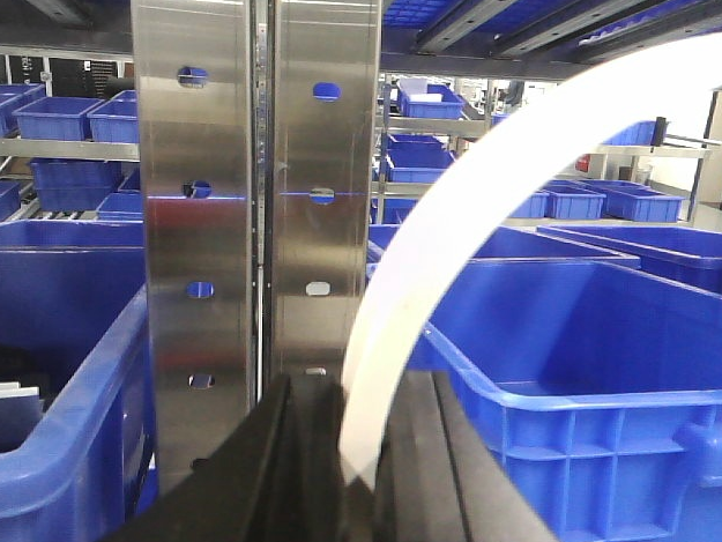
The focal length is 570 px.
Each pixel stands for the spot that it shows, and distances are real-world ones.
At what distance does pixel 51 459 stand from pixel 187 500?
0.548ft

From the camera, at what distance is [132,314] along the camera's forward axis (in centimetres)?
37.1

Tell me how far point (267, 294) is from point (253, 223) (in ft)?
0.111

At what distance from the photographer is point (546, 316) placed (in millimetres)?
738

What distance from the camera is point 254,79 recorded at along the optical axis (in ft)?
0.895

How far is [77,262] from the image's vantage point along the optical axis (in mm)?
607

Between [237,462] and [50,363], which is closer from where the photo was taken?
[237,462]

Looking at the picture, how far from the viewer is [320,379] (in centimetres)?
10.1

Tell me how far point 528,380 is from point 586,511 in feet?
1.506

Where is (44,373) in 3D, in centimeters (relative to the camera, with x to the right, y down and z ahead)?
(-33.6, 10.9, 61.0)

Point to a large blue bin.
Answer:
(571,400)

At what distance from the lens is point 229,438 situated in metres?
0.090

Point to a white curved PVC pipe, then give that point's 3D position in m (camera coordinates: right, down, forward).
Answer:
[455, 216], at (0.015, -0.009, 0.090)

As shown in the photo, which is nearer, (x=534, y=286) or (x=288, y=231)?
(x=288, y=231)

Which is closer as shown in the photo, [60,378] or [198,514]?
[198,514]

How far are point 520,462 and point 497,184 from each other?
24.1 cm

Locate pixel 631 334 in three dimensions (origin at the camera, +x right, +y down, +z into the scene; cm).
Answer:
(29.9, 7.0, 64.6)

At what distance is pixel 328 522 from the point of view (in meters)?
0.086

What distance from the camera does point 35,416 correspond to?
0.943 feet
